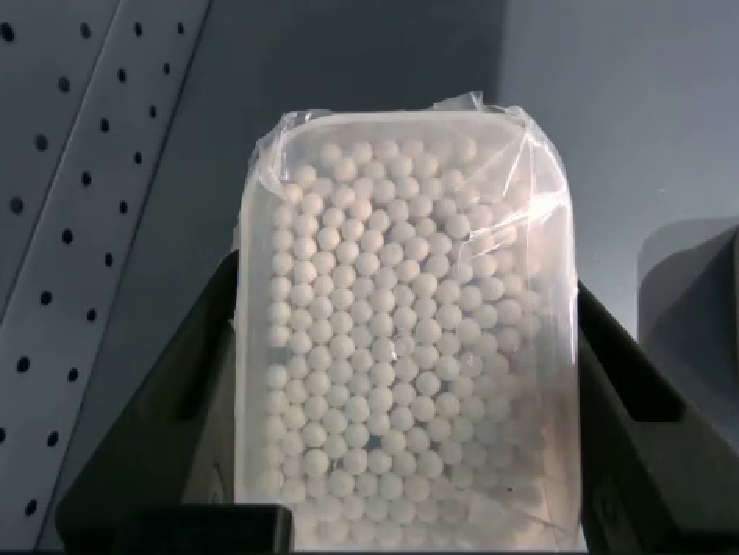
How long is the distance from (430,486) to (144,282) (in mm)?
175

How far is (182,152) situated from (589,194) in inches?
7.24

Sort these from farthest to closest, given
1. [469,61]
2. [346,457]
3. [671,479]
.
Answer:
[469,61] → [346,457] → [671,479]

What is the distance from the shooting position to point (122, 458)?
76 millimetres

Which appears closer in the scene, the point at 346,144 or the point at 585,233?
the point at 346,144

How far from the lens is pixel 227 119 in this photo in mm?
256

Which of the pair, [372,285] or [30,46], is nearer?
[372,285]

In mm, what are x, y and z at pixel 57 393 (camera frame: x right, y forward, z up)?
(-122, 192, -45)

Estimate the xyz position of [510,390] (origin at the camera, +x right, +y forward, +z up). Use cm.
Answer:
(2.8, 10.2, -2.2)

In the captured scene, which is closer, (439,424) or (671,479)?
(671,479)

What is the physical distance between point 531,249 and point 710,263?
12.1 cm

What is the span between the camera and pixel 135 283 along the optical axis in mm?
225

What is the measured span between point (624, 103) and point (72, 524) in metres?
0.231

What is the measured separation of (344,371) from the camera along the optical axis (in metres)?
0.105

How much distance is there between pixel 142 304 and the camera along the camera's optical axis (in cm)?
22.5

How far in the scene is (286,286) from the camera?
0.354 feet

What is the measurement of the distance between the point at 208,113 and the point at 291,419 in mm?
200

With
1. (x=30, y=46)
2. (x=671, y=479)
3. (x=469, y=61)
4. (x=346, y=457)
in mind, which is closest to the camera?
(x=671, y=479)

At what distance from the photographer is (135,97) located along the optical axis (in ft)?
0.713

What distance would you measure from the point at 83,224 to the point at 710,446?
0.209m

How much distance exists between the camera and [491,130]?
0.110m

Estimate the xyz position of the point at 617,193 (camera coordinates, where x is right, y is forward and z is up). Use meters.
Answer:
(0.095, 0.201, 0.032)

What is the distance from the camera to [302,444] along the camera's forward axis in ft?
0.337
